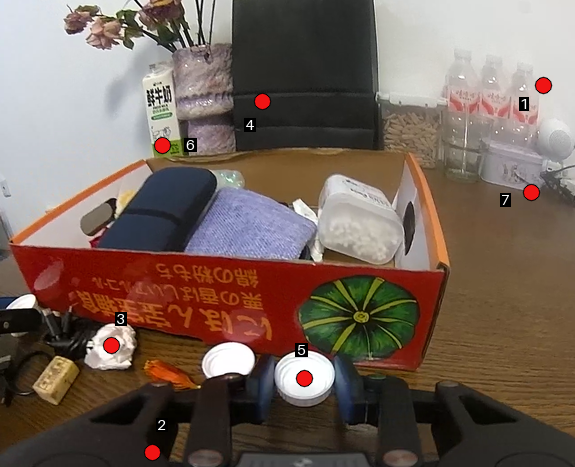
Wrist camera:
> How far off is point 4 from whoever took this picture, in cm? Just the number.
56.5
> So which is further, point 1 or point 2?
point 1
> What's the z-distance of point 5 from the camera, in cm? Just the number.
11.4
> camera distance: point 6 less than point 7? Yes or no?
No.
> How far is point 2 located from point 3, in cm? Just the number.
15.6
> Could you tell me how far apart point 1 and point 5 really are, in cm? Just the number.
69.1
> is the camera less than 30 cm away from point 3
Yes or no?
Yes.
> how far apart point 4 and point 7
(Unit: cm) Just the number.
48.6
